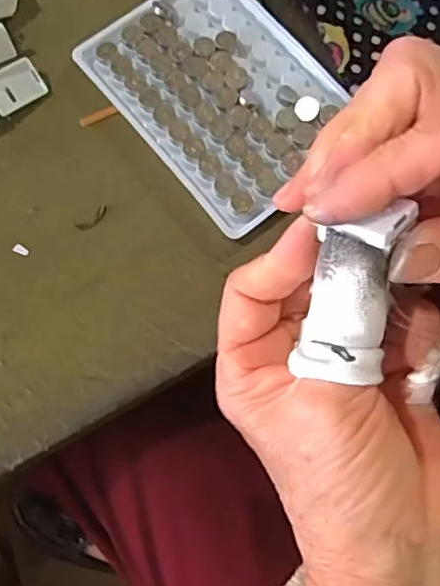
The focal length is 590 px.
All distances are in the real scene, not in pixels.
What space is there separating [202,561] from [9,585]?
0.473m

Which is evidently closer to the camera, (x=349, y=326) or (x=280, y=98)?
(x=349, y=326)

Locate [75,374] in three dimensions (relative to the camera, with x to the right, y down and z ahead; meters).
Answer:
(-0.064, 0.036, 0.262)

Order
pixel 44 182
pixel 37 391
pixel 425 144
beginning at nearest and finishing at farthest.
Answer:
pixel 425 144 < pixel 37 391 < pixel 44 182

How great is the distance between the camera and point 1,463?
0.251m

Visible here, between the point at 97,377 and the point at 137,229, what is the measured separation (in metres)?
0.072

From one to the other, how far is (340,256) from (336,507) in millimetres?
77

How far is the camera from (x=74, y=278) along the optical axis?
10.77 inches

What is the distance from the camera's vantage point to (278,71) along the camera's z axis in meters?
0.302

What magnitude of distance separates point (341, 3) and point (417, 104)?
0.516 ft

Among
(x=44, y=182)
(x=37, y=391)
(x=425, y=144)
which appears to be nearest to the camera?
(x=425, y=144)

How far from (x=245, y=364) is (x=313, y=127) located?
13.6 cm

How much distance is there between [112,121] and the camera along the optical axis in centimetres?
29.2

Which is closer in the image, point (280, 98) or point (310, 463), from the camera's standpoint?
point (310, 463)

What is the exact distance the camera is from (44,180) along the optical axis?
0.946 feet

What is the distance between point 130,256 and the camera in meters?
0.278

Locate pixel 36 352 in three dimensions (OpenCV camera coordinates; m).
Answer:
(-0.082, 0.027, 0.264)

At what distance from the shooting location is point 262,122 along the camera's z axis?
288 mm

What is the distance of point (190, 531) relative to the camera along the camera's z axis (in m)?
0.300

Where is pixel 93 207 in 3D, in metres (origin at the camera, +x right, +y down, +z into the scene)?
(-0.061, -0.041, 0.284)

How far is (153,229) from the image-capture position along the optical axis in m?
0.281
